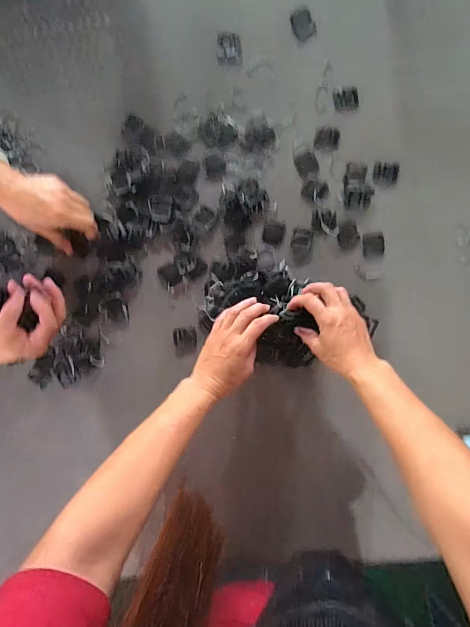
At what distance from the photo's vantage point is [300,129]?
515 millimetres

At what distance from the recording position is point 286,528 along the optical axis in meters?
0.520

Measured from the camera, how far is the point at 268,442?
0.540m

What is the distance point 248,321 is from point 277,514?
307mm

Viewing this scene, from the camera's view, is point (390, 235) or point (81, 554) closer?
point (81, 554)

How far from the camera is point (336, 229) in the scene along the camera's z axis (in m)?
0.519

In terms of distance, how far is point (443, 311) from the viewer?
19.82 inches

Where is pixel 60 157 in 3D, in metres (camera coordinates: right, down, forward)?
(-0.274, -0.245, 0.541)

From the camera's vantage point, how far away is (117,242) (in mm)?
528

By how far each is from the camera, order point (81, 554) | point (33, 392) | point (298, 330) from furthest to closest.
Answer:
point (33, 392) > point (298, 330) > point (81, 554)

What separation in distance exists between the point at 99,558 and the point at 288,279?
1.273 feet

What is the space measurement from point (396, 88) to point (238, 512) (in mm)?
668

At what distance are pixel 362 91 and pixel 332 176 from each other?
0.128 m

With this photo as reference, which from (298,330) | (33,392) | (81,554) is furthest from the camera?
(33,392)

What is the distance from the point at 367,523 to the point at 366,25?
28.91 inches

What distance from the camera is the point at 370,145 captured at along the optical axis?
1.667ft

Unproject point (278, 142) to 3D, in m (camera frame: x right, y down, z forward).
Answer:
(0.065, -0.255, 0.516)

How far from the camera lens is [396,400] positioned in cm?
35.5

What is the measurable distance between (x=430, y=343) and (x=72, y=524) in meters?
0.489

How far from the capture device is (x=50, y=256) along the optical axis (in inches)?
21.82

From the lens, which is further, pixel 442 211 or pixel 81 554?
pixel 442 211

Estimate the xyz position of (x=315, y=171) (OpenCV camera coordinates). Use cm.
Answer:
(11.9, -21.1, 51.5)
